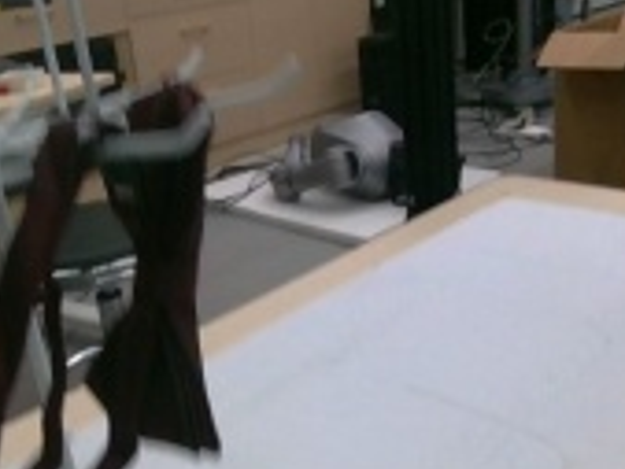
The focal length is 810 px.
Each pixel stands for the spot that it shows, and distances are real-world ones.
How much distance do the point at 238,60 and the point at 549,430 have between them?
2.87 m

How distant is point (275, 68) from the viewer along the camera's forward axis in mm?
3218

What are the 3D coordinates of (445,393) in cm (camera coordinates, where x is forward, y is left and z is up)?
(46.9, -7.7, -9.3)

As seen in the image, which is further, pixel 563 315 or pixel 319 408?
pixel 563 315

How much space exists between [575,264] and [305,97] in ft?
9.49

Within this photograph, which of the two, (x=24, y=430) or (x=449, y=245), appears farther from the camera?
(x=449, y=245)

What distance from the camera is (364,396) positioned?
1.556ft

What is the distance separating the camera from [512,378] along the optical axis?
18.79 inches

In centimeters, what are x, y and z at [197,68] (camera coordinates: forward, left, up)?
(303.7, 43.7, 62.8)

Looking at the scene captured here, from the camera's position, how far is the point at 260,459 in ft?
1.40

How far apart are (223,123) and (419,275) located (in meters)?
2.63

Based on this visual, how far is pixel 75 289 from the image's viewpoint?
1244 millimetres

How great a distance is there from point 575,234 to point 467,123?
276.5cm

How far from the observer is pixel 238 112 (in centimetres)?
321.0

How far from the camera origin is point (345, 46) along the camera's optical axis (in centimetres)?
353.5

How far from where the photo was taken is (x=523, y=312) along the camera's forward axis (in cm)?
55.4

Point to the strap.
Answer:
(109,367)

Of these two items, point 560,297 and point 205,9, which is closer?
point 560,297
